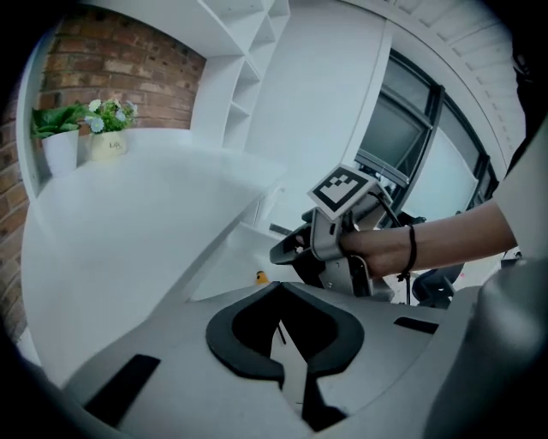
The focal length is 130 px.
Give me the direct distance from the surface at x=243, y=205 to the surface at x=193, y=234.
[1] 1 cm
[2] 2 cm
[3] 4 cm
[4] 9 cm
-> [4]
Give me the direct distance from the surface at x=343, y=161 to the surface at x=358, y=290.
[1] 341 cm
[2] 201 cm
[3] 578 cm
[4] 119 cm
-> [4]
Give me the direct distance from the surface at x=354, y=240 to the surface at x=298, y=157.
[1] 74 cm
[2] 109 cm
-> [2]
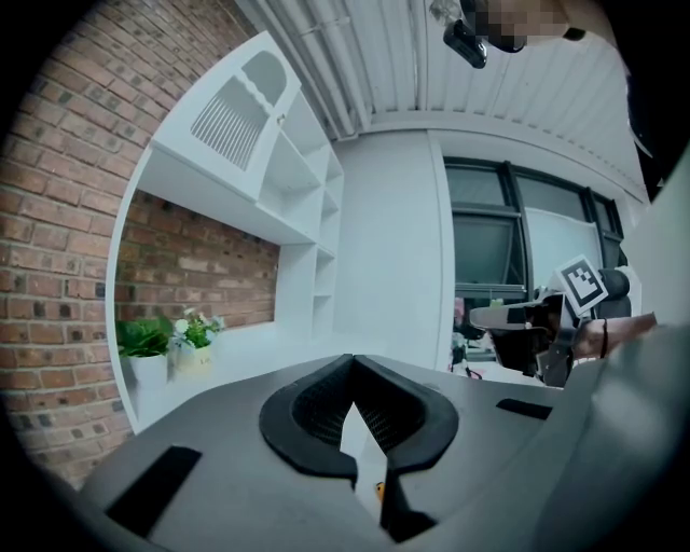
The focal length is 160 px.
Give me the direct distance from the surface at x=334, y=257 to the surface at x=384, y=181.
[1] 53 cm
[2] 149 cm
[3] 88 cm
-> [3]
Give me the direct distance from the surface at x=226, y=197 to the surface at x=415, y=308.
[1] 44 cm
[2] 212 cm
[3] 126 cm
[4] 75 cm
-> [3]
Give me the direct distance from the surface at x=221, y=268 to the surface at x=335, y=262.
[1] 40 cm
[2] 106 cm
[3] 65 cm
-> [3]
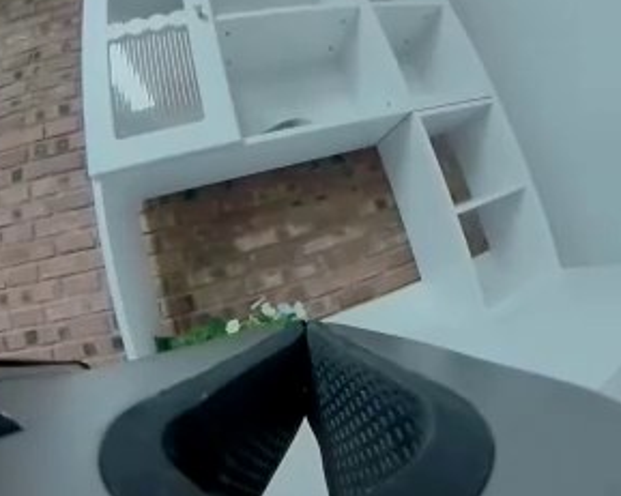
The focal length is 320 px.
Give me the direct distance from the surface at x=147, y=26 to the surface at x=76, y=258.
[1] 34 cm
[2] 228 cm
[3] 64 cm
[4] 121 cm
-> [3]
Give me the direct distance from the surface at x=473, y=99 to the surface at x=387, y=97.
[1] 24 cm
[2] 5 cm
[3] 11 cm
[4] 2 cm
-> [1]
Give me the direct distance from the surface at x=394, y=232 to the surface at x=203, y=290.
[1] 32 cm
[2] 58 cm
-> [2]
